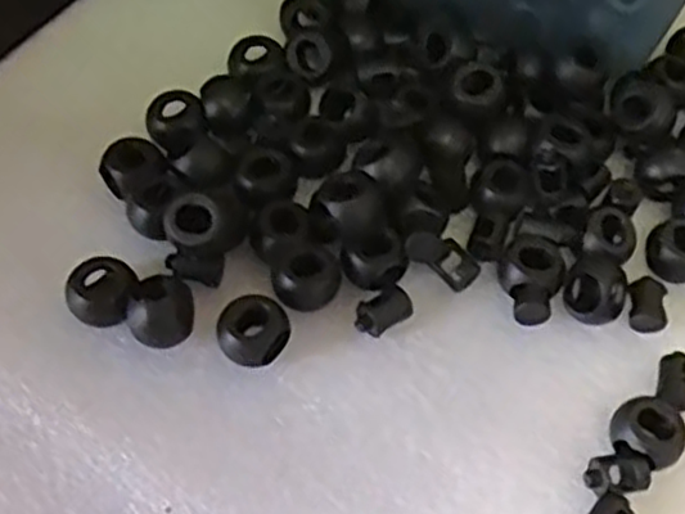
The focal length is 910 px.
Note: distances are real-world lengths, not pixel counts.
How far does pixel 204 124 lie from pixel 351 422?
0.310 feet

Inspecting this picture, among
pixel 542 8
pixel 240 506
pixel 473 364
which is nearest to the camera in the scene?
pixel 240 506

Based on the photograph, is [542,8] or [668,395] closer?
[668,395]

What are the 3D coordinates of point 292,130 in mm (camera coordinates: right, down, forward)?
(-14, -35, 256)

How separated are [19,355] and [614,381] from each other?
14.9 cm

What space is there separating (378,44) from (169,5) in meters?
0.066

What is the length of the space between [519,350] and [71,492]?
0.116 meters

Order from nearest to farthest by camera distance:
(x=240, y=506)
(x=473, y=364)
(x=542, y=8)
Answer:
(x=240, y=506) → (x=473, y=364) → (x=542, y=8)

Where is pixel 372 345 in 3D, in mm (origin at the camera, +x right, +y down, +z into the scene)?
(8, 23, 235)

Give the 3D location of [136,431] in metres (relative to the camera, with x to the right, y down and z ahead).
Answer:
(-0.049, 0.042, 0.219)

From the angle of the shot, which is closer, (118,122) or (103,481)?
(103,481)

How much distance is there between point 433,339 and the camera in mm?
238

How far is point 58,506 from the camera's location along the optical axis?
0.684 ft

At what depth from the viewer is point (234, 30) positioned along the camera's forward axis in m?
0.277

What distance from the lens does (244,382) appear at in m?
0.226

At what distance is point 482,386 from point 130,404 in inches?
3.47

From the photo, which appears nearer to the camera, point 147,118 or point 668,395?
point 668,395

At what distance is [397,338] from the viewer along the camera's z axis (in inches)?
9.30

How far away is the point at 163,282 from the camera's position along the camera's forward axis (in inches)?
8.94

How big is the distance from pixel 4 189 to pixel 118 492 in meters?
0.095

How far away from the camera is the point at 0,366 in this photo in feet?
0.737

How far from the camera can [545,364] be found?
0.235 meters

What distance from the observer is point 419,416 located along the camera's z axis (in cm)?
22.7
